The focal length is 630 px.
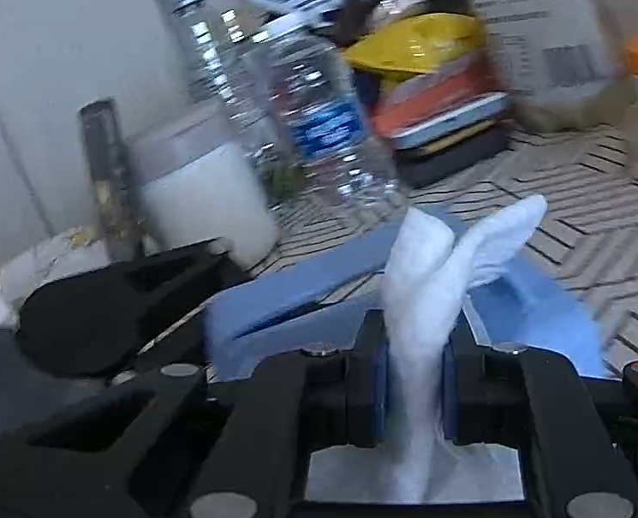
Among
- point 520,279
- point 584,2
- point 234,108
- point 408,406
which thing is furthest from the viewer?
point 234,108

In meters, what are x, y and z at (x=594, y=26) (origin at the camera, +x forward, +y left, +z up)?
(0.386, -0.186, 0.157)

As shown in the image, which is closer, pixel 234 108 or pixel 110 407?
pixel 110 407

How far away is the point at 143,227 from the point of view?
1.533 feet

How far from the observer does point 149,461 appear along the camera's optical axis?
72 mm

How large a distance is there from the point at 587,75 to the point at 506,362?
37.8 cm

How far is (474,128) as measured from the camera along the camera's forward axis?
47.8cm

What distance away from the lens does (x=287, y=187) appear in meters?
0.561

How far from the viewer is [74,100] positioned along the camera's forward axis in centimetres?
109.1

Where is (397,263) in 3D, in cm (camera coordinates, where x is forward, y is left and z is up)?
(13.3, -1.6, -0.1)

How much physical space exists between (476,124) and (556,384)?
42.2 centimetres

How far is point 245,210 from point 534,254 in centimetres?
22.2

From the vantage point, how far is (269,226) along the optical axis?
48.8 centimetres

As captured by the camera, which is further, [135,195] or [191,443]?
[135,195]

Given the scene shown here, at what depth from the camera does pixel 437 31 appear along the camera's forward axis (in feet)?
1.656

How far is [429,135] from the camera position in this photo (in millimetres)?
479

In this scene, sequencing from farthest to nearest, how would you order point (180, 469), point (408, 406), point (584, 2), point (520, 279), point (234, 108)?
point (234, 108), point (584, 2), point (520, 279), point (408, 406), point (180, 469)

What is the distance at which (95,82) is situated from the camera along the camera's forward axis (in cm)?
110.9

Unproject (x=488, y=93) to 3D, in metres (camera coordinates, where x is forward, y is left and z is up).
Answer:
(0.506, -0.140, 0.137)

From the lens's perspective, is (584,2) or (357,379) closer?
(357,379)

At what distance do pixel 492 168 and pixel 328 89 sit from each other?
0.444ft

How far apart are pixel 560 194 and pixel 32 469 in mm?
363

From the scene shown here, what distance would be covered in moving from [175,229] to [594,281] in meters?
0.295
